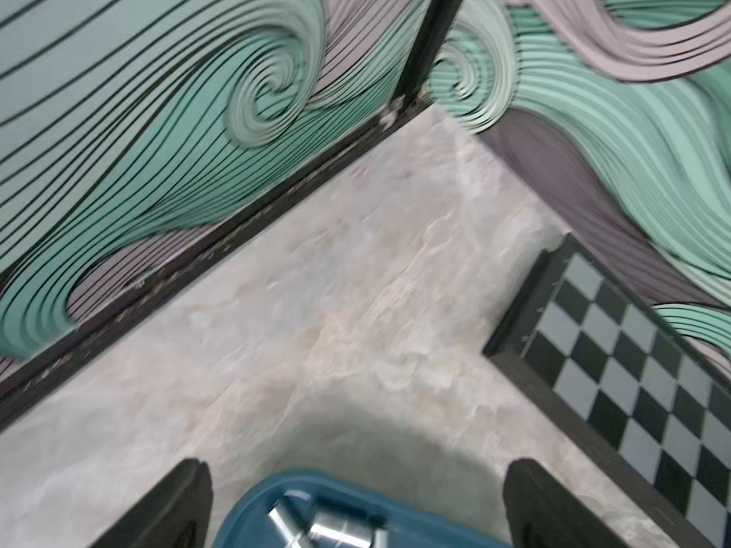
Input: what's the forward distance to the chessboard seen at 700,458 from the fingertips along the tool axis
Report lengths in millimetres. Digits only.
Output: 166
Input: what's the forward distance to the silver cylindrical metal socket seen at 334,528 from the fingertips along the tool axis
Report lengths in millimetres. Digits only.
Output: 92
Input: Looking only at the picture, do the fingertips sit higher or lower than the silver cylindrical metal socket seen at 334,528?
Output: higher
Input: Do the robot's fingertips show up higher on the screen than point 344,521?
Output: yes
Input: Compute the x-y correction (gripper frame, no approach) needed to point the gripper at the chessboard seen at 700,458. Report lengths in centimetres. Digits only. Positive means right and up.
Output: [34.0, -21.3]
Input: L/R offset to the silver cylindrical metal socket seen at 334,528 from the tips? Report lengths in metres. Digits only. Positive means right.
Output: -0.018
